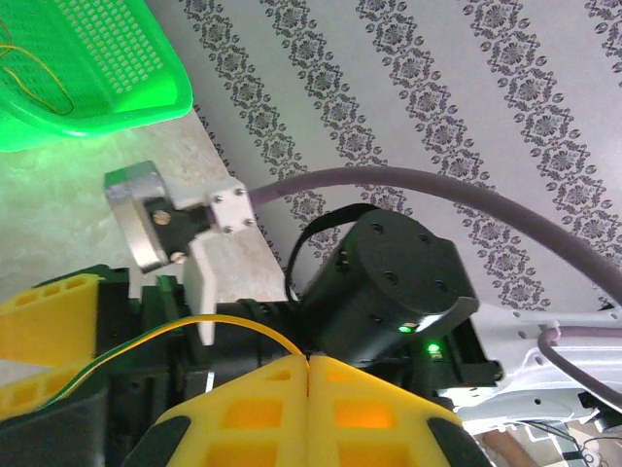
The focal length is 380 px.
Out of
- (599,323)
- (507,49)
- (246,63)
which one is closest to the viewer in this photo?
(599,323)

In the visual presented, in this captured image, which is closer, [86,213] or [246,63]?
[86,213]

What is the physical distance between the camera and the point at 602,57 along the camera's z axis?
53.5cm

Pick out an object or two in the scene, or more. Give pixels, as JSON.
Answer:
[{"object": "yellow cable", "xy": [225, 320]}]

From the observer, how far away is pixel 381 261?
16.2 cm

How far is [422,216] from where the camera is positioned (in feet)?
2.181

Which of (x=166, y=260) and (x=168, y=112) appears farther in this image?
(x=168, y=112)

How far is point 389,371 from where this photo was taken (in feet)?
0.700

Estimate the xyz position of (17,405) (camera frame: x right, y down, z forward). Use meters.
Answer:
(-0.103, 0.060, 0.135)

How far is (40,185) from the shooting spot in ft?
1.139

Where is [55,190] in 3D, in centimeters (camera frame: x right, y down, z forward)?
(-23.6, -4.4, 35.9)

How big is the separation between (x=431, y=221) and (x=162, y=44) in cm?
48.7

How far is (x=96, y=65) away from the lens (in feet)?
1.506

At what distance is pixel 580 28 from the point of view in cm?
53.4

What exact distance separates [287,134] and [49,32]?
14.86 inches

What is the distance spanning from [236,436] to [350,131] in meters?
0.649

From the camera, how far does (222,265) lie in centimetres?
53.7

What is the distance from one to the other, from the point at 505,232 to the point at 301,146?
380 mm
